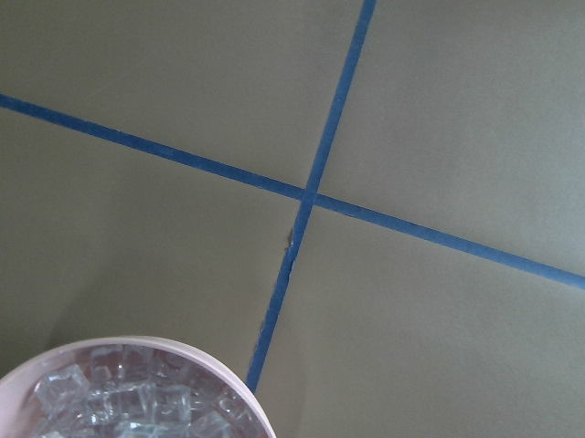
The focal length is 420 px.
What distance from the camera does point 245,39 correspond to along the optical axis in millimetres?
351

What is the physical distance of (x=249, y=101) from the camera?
1.146 ft

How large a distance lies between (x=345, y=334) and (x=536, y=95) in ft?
0.847

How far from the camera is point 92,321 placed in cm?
33.8

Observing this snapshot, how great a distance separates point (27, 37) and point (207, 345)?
11.49 inches

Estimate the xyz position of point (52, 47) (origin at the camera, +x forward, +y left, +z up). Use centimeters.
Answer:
(34.5, 19.8, 13.9)

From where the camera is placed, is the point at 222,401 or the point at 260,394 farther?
the point at 260,394

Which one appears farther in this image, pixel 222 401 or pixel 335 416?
pixel 335 416

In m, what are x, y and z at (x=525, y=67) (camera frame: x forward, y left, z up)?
(0.359, -0.197, 0.128)

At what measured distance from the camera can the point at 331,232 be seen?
1.140 ft

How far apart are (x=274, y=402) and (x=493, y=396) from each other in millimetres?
179

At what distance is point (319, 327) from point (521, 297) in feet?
0.558

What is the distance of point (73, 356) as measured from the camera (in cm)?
27.7

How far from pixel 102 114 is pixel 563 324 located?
16.48 inches

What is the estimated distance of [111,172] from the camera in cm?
34.3

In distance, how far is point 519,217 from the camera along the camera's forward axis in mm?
354

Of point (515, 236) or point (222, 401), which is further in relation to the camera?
point (515, 236)

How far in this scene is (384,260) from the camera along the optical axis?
13.71 inches

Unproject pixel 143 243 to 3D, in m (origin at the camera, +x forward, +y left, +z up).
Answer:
(0.342, 0.121, -0.021)

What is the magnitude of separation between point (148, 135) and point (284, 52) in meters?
0.132

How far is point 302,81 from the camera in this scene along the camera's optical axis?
0.352m
